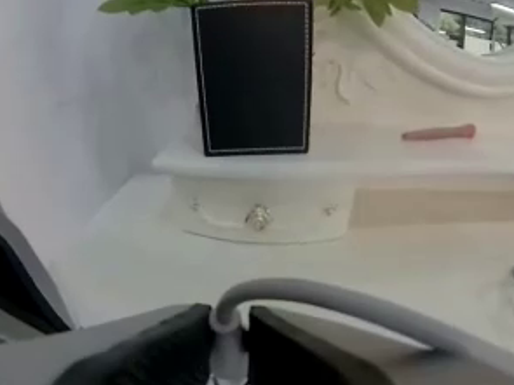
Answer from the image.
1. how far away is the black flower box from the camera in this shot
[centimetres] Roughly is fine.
19 centimetres
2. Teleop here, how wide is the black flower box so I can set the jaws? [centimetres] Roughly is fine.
9 centimetres
